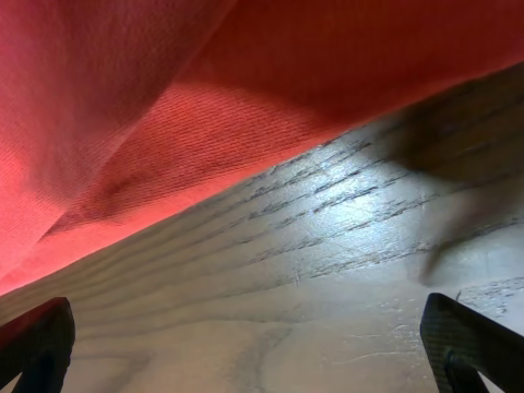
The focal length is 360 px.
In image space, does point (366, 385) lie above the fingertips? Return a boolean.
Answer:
false
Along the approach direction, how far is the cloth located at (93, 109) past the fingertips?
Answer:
24 millimetres
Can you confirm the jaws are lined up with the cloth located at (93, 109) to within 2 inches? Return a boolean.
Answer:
false
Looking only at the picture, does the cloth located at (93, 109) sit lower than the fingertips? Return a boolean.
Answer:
false
